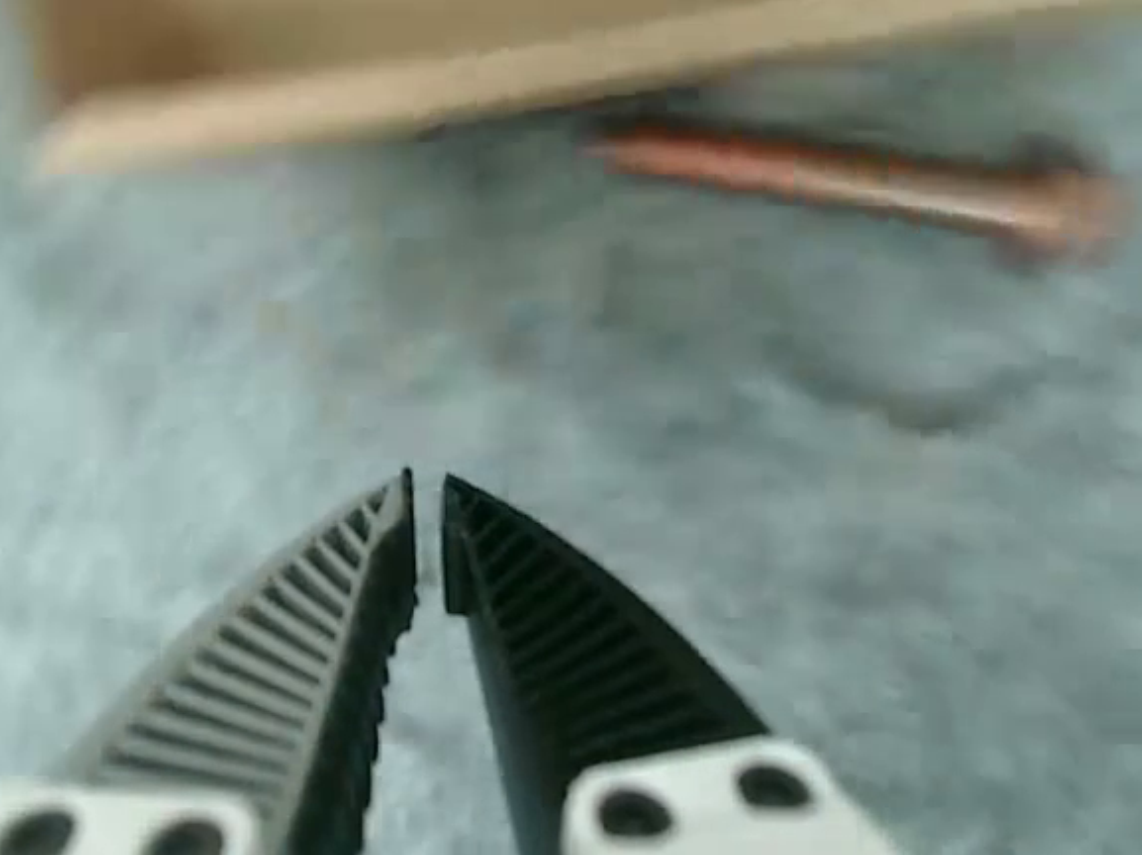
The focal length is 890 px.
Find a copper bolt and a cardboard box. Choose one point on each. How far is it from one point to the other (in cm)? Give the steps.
Copper bolt: at (1055, 212), depth ≈ 14.1 cm
Cardboard box: at (189, 38), depth ≈ 14.7 cm
Difference across the image ≈ 14.1 cm
Depth difference = 14.7 - 14.1 = 0.6 cm
Total distance = √(difference across the image² + depth difference²) = √(14.1² + 0.6²) = 14.1 cm
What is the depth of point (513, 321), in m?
0.152
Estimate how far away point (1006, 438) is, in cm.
14.8
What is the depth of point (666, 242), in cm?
14.7
